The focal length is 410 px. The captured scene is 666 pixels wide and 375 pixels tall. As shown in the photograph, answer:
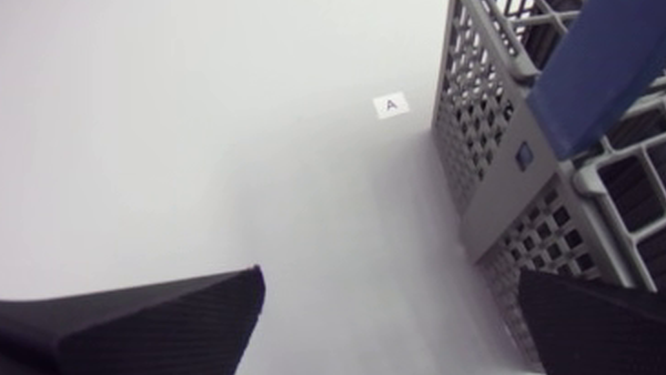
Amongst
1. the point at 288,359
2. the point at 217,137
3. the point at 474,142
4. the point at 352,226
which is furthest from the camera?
the point at 217,137

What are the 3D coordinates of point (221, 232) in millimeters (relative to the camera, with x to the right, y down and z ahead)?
(-61, 24, 217)

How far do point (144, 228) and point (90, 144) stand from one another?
0.09 meters

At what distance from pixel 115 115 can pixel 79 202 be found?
0.07 m

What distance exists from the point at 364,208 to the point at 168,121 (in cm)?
14.0

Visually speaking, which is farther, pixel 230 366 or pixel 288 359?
pixel 288 359

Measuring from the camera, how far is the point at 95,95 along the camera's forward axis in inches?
10.64

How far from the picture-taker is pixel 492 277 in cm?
17.6

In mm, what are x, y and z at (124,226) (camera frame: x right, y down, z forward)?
(-126, 24, 226)

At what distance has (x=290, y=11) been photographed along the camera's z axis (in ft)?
0.90

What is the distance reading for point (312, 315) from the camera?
0.639 feet

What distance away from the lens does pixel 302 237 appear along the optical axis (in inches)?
8.30

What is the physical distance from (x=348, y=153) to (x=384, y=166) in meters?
0.02

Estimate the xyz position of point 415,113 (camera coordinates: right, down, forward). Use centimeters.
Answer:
(4.7, -4.2, 23.1)

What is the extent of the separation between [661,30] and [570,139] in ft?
0.12

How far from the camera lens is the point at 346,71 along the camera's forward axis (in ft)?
0.81

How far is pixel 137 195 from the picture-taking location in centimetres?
23.2

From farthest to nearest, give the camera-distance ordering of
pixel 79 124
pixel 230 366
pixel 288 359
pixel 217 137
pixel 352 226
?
pixel 79 124 → pixel 217 137 → pixel 352 226 → pixel 288 359 → pixel 230 366

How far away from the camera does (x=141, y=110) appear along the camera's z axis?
257 millimetres

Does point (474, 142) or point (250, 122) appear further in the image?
point (250, 122)

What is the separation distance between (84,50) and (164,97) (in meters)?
0.12

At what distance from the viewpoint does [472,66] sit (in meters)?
0.13

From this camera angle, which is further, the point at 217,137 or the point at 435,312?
the point at 217,137
